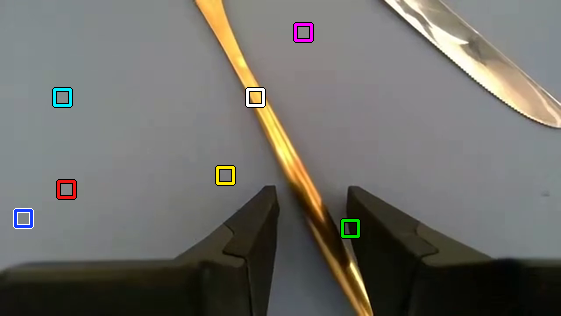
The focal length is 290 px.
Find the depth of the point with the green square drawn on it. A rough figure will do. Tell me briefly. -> 4 inches from the camera.
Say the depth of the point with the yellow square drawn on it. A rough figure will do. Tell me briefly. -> Maybe 4 inches.
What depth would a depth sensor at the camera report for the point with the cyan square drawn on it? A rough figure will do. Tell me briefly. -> 4 inches or so.
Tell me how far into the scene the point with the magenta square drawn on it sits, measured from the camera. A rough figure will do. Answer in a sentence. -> The camera is 5 inches from the point with the magenta square drawn on it.
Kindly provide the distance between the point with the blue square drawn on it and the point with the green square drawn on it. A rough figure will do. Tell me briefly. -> About 5 inches apart.
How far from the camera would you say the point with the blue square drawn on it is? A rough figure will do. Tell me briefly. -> Maybe 4 inches.
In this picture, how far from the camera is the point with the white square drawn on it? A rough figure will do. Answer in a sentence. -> I'd estimate 4 inches.
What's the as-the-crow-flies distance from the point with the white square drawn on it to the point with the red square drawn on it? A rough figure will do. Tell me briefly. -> Straight line: 3 inches.
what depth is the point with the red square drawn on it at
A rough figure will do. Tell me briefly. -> Around 4 inches.
